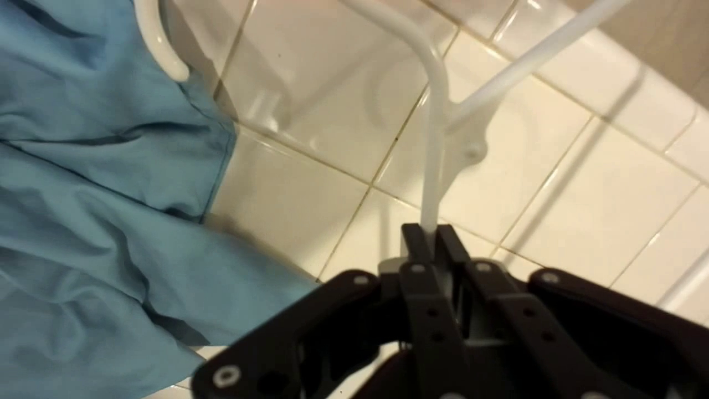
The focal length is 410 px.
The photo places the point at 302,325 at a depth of 9.9 centimetres.
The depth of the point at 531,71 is 24.9 centimetres.
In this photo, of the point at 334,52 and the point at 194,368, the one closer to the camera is the point at 334,52.
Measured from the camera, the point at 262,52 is 23.5 centimetres away.
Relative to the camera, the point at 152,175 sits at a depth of 22.6 centimetres.
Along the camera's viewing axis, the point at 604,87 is 26.5 centimetres out.
